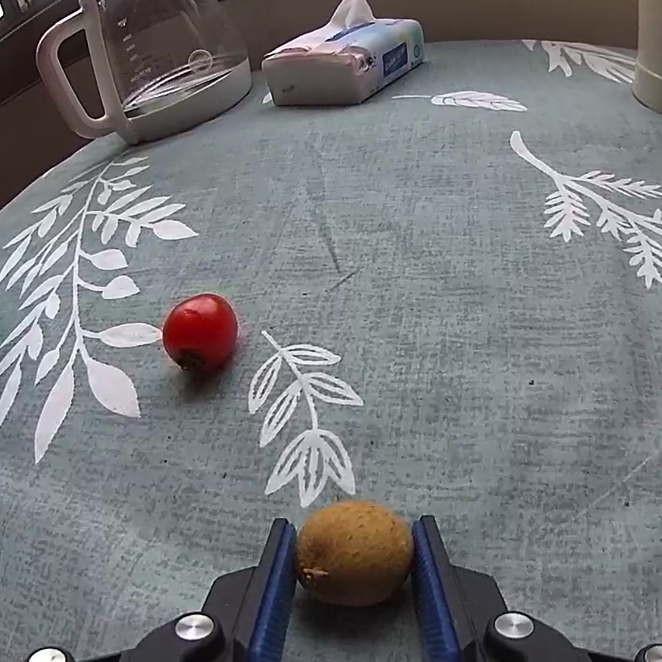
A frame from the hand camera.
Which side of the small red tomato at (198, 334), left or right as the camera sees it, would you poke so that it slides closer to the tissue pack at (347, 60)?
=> Left.
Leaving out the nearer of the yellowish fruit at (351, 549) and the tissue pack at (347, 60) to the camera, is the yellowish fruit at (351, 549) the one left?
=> No.
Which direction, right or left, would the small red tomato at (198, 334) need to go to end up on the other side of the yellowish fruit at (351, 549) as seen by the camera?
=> Right.
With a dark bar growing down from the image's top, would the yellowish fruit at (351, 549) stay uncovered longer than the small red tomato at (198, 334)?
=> Yes.
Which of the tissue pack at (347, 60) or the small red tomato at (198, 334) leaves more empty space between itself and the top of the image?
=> The small red tomato.
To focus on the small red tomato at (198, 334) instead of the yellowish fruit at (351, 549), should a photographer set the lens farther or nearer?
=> Farther.
